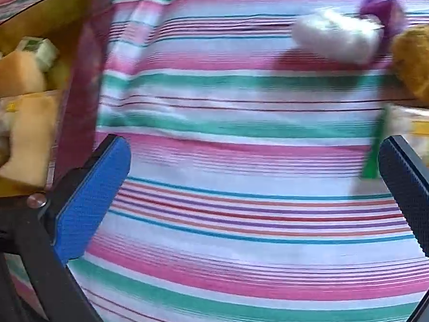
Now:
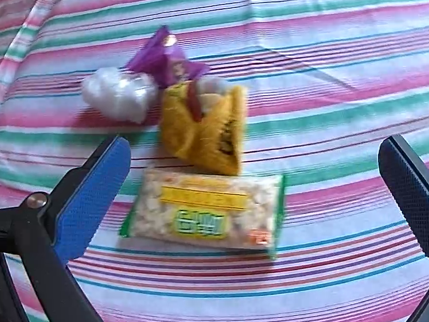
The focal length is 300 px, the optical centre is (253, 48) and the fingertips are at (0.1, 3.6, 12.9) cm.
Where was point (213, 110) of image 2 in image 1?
out of view
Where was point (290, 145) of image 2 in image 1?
out of view
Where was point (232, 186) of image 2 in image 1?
out of view
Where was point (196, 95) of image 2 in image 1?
out of view
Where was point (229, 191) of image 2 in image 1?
out of view
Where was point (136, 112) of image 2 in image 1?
[363, 53]
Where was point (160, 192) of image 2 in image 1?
[411, 126]
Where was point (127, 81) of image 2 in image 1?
[358, 21]
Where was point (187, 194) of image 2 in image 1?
out of view
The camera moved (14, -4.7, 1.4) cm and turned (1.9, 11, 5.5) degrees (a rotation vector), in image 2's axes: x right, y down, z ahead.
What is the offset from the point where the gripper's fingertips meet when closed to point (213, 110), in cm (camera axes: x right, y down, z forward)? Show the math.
Match in image 1: out of view, so can't triangulate
Depth ≈ 20.2 cm
Right of the camera = (x - centre x) · depth / focal length = (213 - 253) · 20.2 / 300 = -2.7 cm
Down from the camera = (y - centre y) · depth / focal length = (110 - 48) · 20.2 / 300 = 4.2 cm
From the fingertips = (right, down, depth) - fingertips = (-2.7, 4.2, 20.2) - (0.1, 3.6, 12.9) = (-2.8, 0.6, 7.3) cm
If I closed now, would that point be between the fingertips? no
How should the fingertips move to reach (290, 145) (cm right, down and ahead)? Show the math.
Match in image 1: out of view, so can't triangulate
Depth ≈ 22.0 cm
Right of the camera ≈ 2.8 cm
Down from the camera ≈ 7.4 cm
From the fingertips = (right, down, depth) - fingertips = (2.8, 7.4, 22.0) - (0.1, 3.6, 12.9) = (2.7, 3.8, 9.1) cm
If I closed now, would that point be between the fingertips? no
